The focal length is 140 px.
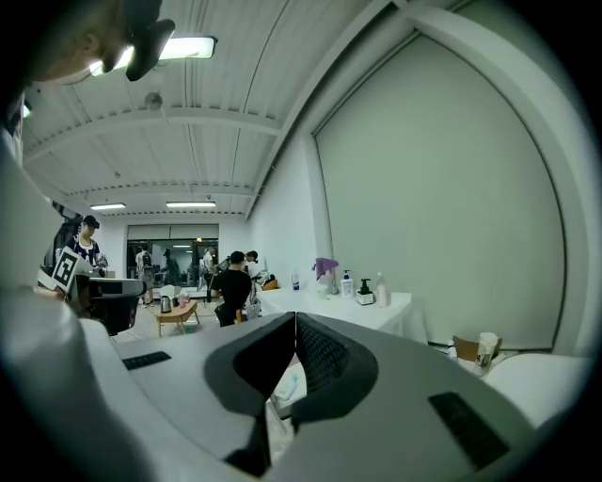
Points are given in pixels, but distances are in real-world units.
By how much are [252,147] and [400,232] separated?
2341 millimetres

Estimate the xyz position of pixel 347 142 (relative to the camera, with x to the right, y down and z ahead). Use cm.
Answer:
(43.8, -89.4, 108.1)

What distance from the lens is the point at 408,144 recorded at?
0.640m

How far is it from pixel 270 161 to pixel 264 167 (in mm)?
189

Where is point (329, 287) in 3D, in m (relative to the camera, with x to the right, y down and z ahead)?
(0.219, 0.319, 0.965)

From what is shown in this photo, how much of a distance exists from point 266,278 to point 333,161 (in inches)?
79.80

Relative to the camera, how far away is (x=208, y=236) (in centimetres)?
400.1

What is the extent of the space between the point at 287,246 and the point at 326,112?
1646 mm

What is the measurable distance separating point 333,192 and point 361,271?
2.508ft

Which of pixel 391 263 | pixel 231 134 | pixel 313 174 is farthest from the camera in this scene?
pixel 231 134

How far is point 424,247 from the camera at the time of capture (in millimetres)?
628

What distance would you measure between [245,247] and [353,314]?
4146 mm

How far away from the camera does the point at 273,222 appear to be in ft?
7.616

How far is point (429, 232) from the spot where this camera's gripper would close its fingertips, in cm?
87.3

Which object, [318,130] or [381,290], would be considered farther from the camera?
[318,130]

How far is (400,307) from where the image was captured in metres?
0.515

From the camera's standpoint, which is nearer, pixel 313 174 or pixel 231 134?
pixel 313 174

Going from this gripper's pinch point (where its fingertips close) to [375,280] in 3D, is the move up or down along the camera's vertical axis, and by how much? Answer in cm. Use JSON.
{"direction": "down", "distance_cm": 21.0}

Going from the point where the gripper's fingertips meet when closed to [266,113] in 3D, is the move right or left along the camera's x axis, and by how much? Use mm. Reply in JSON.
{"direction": "left", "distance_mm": 401}

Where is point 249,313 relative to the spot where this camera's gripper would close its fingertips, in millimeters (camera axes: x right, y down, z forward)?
(-526, 727, 1303)

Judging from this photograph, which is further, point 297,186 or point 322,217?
point 297,186

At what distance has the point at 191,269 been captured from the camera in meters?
3.637

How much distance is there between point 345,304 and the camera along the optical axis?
75.7cm

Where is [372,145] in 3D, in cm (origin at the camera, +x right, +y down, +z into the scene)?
(55.1, -73.0, 87.5)

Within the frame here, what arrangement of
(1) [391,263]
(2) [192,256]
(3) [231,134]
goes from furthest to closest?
(2) [192,256] → (3) [231,134] → (1) [391,263]

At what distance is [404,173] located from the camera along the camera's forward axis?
2.284ft

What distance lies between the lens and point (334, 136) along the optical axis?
1224mm
